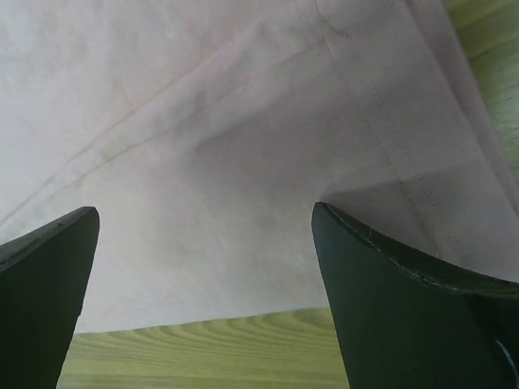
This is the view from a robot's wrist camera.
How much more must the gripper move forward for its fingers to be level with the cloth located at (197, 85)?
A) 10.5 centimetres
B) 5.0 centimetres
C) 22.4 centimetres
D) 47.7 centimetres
B
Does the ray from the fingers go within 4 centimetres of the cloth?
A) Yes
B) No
A
